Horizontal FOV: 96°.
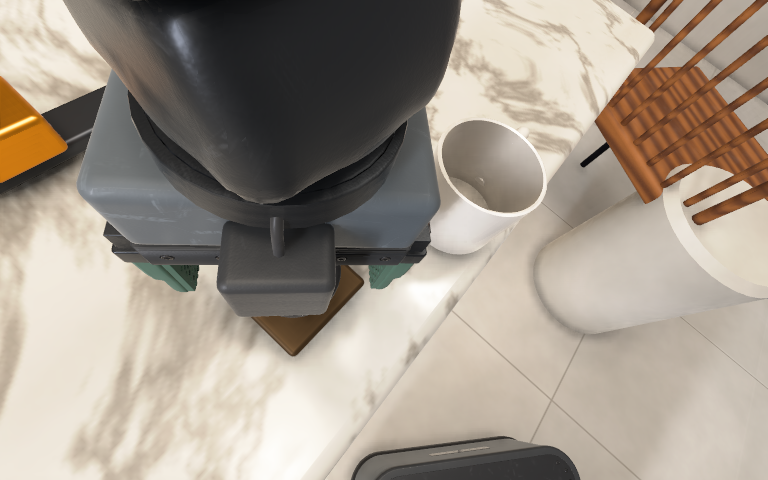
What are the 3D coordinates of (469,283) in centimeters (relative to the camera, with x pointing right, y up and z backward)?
(7.3, -3.7, -29.8)

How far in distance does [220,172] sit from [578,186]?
1604 millimetres

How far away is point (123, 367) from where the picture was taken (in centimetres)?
21.4

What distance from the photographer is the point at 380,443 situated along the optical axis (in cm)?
88.7

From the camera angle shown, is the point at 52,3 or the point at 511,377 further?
the point at 511,377

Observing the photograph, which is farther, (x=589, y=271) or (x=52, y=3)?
(x=589, y=271)

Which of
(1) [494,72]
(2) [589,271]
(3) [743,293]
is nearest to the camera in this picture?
(1) [494,72]

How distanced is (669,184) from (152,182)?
99.3cm

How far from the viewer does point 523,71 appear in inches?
16.71

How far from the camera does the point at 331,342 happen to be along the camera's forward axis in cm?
24.7

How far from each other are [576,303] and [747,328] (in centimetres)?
86.7

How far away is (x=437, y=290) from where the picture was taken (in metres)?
0.282

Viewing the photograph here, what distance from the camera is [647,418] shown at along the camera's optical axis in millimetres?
1082

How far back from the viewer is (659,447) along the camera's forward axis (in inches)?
41.46

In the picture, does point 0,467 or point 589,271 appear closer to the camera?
point 0,467

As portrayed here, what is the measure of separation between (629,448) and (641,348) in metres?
0.325

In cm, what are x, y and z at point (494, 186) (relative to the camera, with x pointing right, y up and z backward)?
(9.7, 4.7, -30.6)

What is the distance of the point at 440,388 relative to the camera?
3.201ft

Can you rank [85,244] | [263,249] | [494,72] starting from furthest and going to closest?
[494,72]
[85,244]
[263,249]

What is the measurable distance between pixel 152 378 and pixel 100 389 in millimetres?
27

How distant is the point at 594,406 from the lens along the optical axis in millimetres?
1058

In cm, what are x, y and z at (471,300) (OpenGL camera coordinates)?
(27.8, -19.2, -110.6)

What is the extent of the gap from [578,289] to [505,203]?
34.35 inches
